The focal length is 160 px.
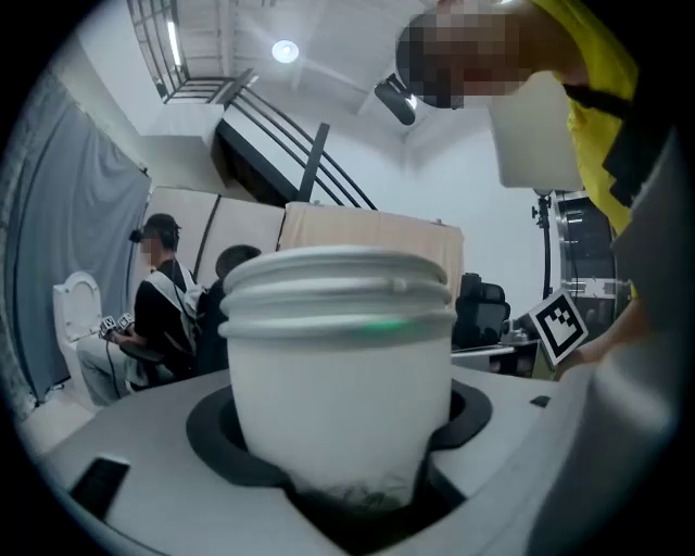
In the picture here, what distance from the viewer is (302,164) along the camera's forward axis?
1.741 m

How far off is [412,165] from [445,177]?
1.432 meters

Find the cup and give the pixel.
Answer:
(342, 364)

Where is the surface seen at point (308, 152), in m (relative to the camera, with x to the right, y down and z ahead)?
(-0.496, -1.611, 1.761)

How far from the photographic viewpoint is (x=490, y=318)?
1.110 meters

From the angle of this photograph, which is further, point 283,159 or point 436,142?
point 436,142

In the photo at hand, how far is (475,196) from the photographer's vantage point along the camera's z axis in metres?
1.917

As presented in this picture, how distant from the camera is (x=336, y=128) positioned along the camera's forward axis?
10.124 ft

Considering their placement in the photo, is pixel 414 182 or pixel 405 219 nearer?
pixel 405 219

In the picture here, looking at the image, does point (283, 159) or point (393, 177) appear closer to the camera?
point (283, 159)

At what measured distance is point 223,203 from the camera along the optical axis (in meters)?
1.368

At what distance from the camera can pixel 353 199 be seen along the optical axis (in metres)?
2.031

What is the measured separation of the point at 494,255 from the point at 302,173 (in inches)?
100.86

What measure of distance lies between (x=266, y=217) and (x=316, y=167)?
0.893 m

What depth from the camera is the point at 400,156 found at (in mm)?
3819

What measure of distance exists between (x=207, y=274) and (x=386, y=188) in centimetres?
388.4

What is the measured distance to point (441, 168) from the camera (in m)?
2.602

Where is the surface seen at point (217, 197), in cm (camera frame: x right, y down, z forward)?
(-133.7, -83.9, 132.1)
